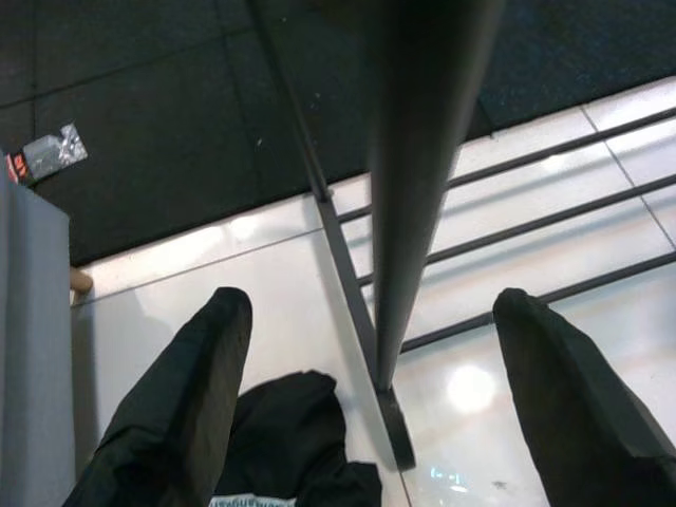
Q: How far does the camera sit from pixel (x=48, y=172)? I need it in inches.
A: 31.4in.
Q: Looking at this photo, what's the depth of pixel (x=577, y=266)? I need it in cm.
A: 64.7cm.
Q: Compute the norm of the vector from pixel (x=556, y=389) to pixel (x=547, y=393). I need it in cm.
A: 0.3cm.
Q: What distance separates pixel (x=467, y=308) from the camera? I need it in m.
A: 0.640m.
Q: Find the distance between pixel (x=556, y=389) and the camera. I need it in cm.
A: 7.7cm.
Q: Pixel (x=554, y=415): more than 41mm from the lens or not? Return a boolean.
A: True
